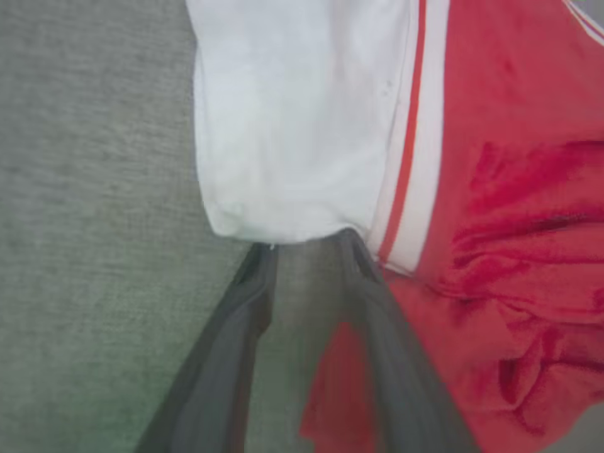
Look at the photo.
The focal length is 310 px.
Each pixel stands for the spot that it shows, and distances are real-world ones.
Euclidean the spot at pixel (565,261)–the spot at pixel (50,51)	190 mm.
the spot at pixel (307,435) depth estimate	102 mm.
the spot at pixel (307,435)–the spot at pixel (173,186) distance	92 mm.
